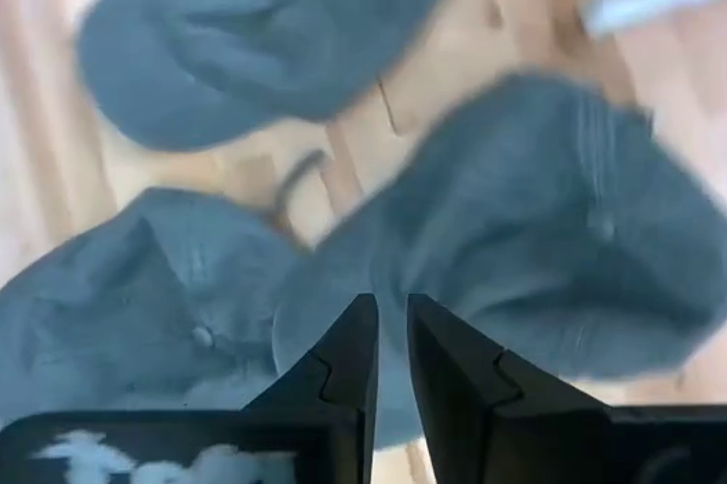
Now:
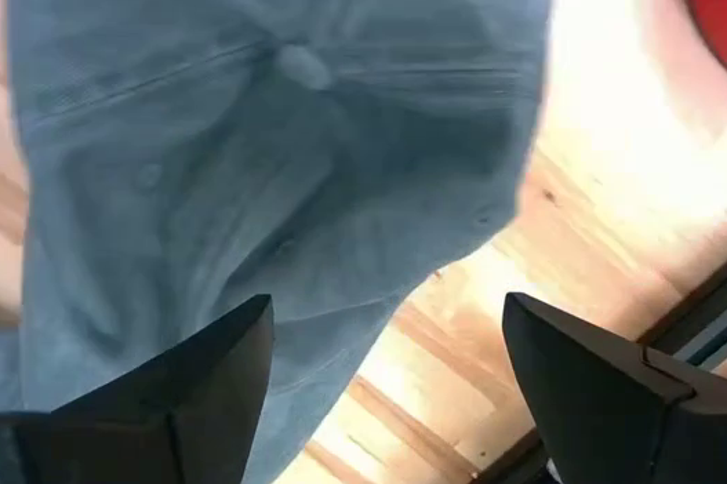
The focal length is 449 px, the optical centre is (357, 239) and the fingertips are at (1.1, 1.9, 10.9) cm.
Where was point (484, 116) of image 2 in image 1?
[696, 305]
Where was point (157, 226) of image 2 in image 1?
[456, 255]
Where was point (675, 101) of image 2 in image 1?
out of view
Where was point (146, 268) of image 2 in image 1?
[442, 273]
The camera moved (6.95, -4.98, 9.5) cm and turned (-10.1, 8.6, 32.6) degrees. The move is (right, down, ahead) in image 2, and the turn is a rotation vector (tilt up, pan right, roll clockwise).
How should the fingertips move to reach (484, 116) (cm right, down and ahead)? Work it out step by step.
Same point in image 1: (696, 305)
Lens distortion: small
Corrected for the turn = (696, 305) rotated by (10.1, -8.6, -32.6) degrees = (573, 65)
Parallax in x = 573 - 484 = 89 px
Pixels from centre = 573 - 357 = 216 px
Depth = (focal length · move right - pixels from centre · move ahead) / parallax = (449 · 6.95 - 216 · 9.5) / 89 = (3120.55 - 2052) / 89 = 1068.55 / 89 = 12.0 cm
Right of the camera = (x - centre x) · depth / focal length = (484 - 357) · 12.0 / 449 = 3.4 cm
Down from the camera = (y - centre y) · depth / focal length = (116 - 239) · 12.0 / 449 = -3.3 cm
From the fingertips = (right, down, depth) - fingertips = (3.4, -3.3, 12.0) - (1.1, 1.9, 10.9) = (2.3, -5.2, 1.1) cm
Would the fingertips close on that exact spot? no
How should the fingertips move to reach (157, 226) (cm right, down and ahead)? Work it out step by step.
Same point in image 1: (456, 255)
Lens distortion: small
Corrected for the turn = (456, 255) rotated by (10.1, -8.6, -32.6) degrees = (363, 143)
Parallax in x = 363 - 157 = 206 px
Pixels from centre = 363 - 357 = 6 px
Depth = (focal length · move right - pixels from centre · move ahead) / parallax = (449 · 6.95 - 6 · 9.5) / 206 = (3120.55 - 57) / 206 = 3063.55 / 206 = 14.9 cm
Right of the camera = (x - centre x) · depth / focal length = (157 - 357) · 14.9 / 449 = -6.6 cm
Down from the camera = (y - centre y) · depth / focal length = (226 - 239) · 14.9 / 449 = -0.4 cm
From the fingertips = (right, down, depth) - fingertips = (-6.6, -0.4, 14.9) - (1.1, 1.9, 10.9) = (-7.7, -2.3, 4.0) cm
Would the fingertips close on that exact spot? no
